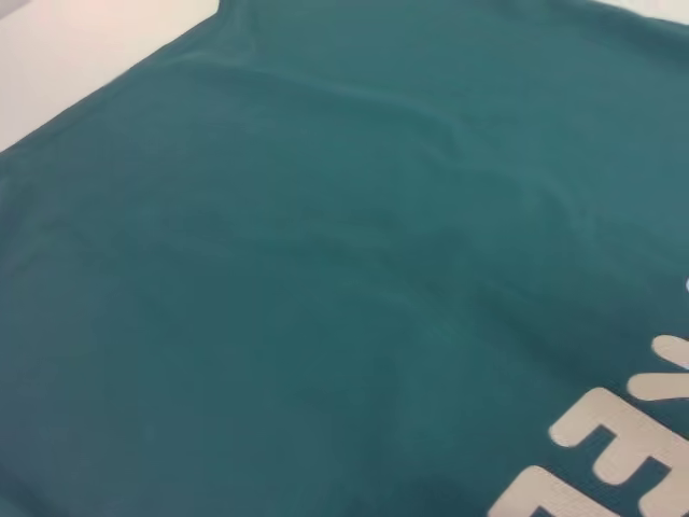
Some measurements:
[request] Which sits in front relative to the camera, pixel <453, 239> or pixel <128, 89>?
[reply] pixel <453, 239>
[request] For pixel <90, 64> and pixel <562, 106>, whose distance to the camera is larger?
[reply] pixel <90, 64>
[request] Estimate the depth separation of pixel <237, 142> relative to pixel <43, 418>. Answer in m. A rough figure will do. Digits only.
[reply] 0.12
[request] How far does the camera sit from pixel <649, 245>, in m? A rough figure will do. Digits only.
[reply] 0.29
